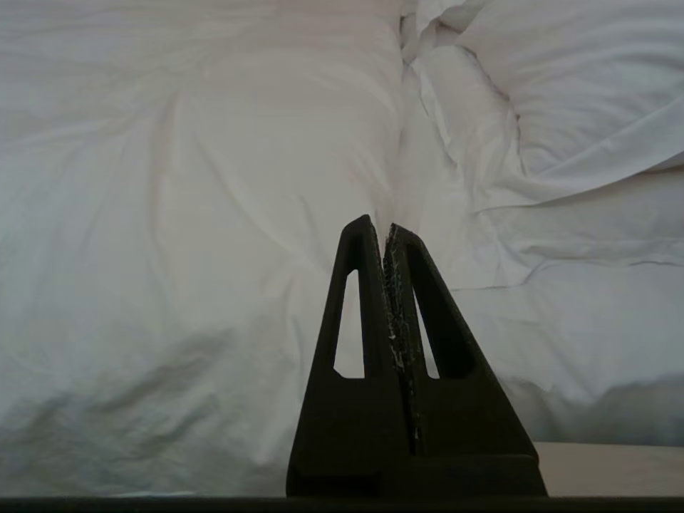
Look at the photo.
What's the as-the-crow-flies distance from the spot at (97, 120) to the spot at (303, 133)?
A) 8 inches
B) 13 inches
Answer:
B
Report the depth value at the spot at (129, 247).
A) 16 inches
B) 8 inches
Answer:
A
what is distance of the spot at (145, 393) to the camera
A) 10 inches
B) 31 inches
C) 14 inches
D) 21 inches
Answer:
C
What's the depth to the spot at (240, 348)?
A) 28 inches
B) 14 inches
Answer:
B
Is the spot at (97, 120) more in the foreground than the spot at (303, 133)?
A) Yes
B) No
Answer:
B
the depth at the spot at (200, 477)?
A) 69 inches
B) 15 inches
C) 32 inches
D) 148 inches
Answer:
B
